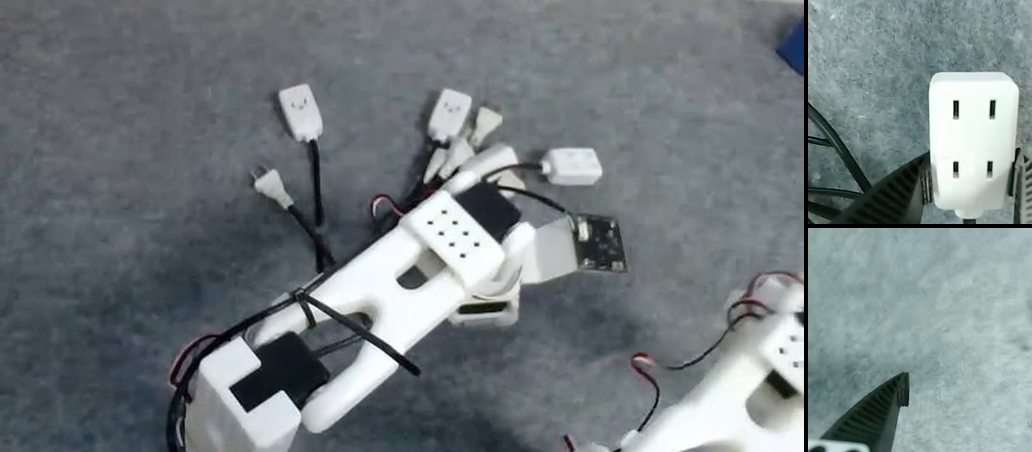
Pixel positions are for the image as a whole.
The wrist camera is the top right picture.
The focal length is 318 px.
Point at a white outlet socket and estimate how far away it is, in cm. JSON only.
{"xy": [973, 111], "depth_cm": 11.5}
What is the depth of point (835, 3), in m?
0.143
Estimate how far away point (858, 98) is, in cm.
16.0
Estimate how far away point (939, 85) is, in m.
0.114
